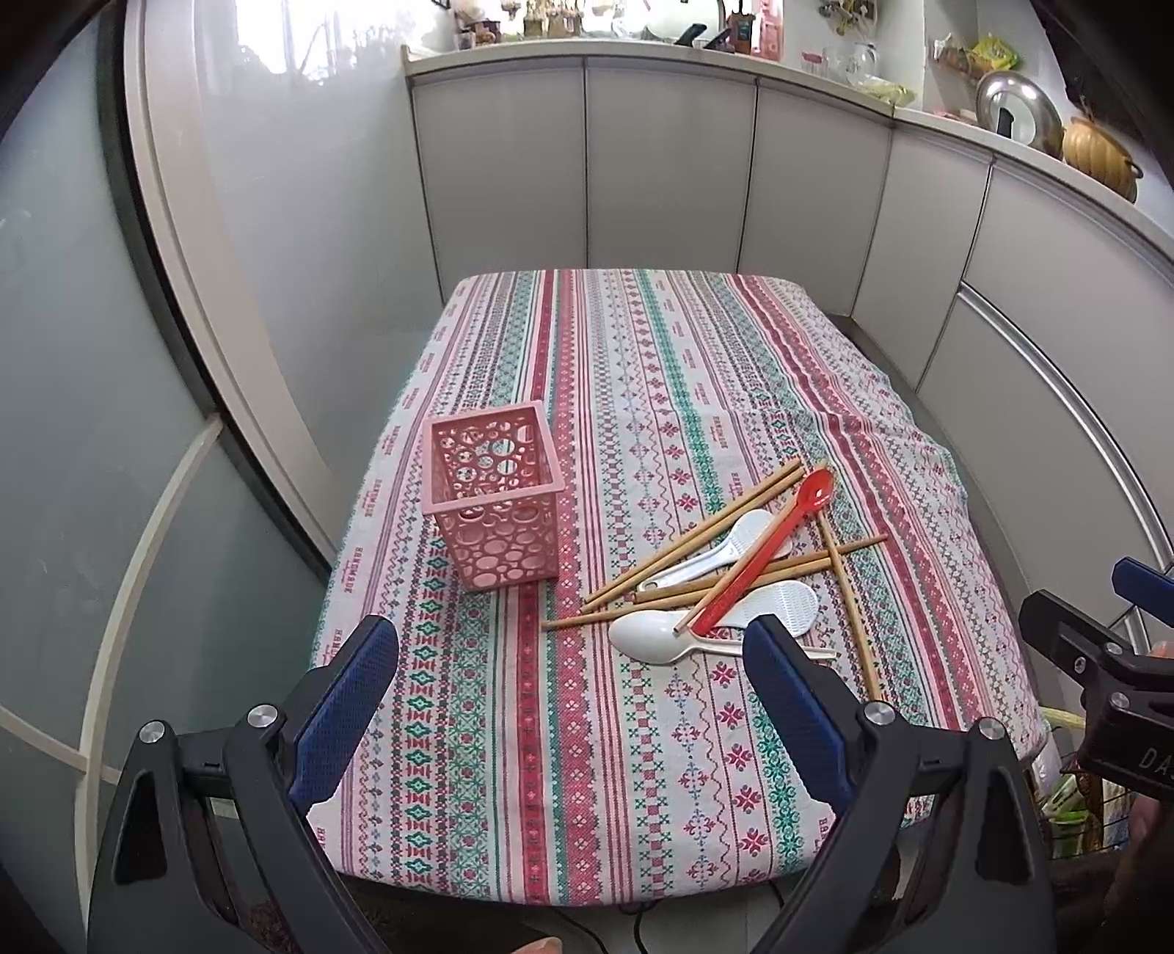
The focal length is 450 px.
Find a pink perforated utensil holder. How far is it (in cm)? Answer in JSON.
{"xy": [496, 507], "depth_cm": 24.4}
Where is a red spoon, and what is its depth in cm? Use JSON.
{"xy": [760, 558], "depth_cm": 30.6}
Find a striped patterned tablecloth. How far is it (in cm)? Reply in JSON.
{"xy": [661, 368], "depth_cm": 49.3}
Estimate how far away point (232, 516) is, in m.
0.275
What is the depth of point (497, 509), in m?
0.245
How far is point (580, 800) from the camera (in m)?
0.216
